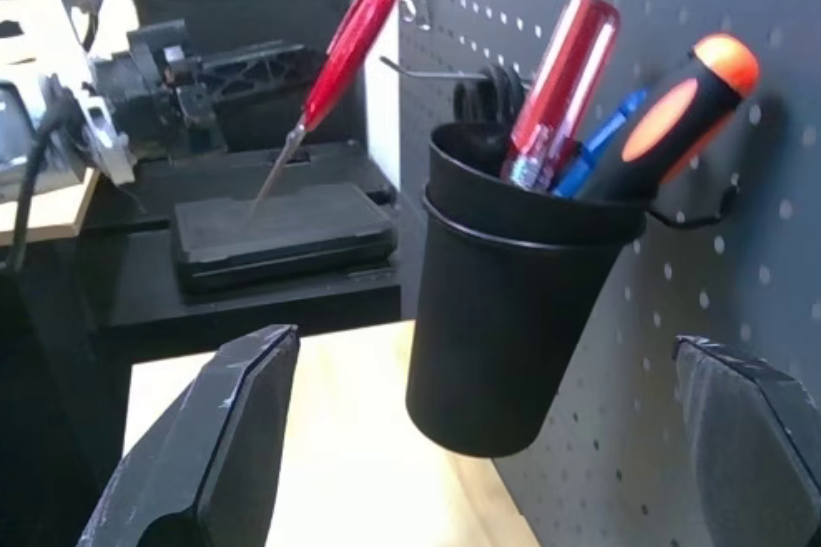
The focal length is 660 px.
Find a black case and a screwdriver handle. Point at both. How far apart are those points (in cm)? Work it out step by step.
Black case: pixel (323, 226), depth ≈ 100.1 cm
Screwdriver handle: pixel (688, 105), depth ≈ 20.4 cm
Offset across the image ≈ 25.8 cm
Depth offset = 100.1 − 20.4 = 79.7 cm
Total distance = √(offset across the image² + depth offset²) = √(25.8² + 79.7²) = 83.8 cm
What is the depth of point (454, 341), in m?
0.248
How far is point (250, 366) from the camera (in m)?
0.103
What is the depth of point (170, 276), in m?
0.967
